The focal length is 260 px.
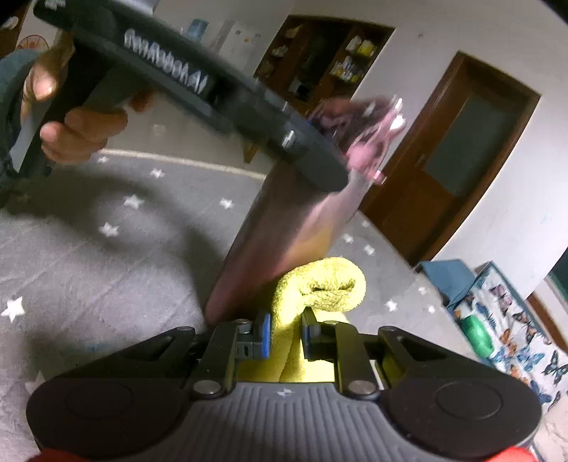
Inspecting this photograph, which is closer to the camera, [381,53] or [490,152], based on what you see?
[490,152]

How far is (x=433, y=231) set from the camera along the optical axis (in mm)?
2122

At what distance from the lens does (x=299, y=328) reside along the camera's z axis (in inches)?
4.59

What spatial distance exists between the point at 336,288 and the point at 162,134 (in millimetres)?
2578

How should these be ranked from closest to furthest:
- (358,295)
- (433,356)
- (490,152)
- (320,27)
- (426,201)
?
(433,356) → (358,295) → (490,152) → (426,201) → (320,27)

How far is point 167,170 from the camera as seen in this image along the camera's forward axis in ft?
1.227

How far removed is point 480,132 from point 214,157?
248.3 cm

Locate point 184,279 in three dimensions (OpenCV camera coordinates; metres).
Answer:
(-0.094, 0.029, 0.236)

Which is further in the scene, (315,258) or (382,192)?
(382,192)

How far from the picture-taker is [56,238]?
0.184m

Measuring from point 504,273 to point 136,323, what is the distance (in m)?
2.169

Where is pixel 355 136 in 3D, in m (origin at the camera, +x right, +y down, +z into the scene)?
(0.035, -0.056, 0.119)

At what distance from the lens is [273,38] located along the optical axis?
3.337 m

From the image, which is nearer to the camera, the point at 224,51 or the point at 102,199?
the point at 102,199

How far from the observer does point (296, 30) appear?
10.051 ft

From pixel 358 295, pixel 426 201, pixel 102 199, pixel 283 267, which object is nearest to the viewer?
pixel 358 295

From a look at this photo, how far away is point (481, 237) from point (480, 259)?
0.551 feet

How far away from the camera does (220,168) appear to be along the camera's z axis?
18.43 inches

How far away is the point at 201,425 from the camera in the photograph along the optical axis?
43 millimetres

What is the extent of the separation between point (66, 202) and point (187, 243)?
0.518ft

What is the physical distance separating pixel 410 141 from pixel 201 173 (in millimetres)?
2246

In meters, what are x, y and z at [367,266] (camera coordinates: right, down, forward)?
(0.146, 0.030, 0.445)

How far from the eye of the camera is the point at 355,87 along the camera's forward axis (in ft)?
8.123
